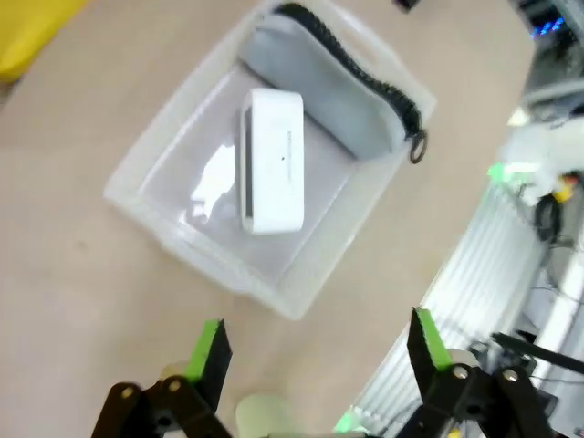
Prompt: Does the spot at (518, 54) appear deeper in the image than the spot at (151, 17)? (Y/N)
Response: Y.

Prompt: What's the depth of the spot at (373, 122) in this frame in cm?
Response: About 31.1 cm.

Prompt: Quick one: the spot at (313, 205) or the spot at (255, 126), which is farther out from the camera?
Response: The spot at (313, 205).

